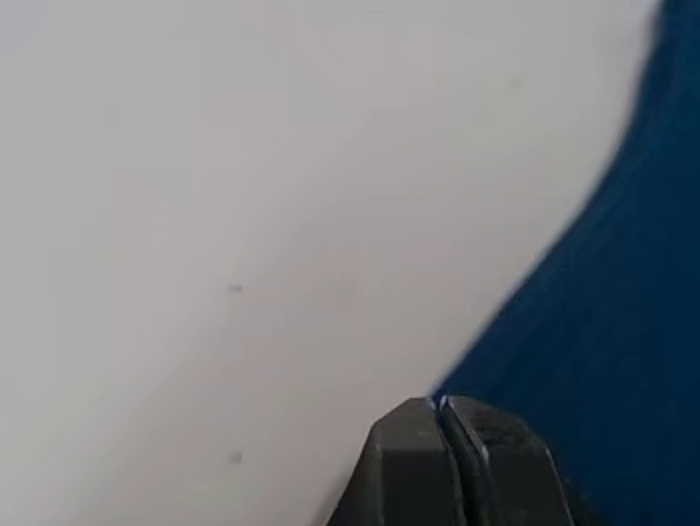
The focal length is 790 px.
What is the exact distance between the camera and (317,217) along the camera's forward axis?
12.9cm

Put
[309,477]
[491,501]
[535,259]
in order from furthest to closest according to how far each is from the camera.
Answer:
[535,259], [309,477], [491,501]

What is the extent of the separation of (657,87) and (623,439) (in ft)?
0.29

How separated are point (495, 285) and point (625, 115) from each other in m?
0.06

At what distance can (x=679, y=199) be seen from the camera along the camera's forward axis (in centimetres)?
13.5

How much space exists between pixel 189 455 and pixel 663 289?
0.07m

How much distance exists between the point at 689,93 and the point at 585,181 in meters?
0.04

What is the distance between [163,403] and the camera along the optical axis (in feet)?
0.34

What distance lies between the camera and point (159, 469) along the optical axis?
0.322 ft

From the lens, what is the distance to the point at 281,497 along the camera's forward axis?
96 millimetres

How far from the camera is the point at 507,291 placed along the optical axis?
118mm

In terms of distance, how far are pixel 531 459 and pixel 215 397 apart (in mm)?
48

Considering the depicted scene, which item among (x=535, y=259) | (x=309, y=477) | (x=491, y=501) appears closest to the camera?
(x=491, y=501)

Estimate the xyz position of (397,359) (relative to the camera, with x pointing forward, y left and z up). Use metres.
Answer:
(0.110, -0.007, -0.014)

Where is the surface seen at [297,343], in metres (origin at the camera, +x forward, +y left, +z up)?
(0.112, 0.007, -0.011)

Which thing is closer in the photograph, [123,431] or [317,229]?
[123,431]

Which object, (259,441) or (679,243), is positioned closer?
(259,441)

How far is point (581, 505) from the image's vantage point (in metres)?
0.07

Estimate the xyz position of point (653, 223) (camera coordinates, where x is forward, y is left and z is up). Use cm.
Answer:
(13.0, -5.0, 0.7)

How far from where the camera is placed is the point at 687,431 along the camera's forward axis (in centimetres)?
10.1

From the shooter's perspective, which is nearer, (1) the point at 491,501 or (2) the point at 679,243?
(1) the point at 491,501

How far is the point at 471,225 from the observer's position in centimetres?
12.9
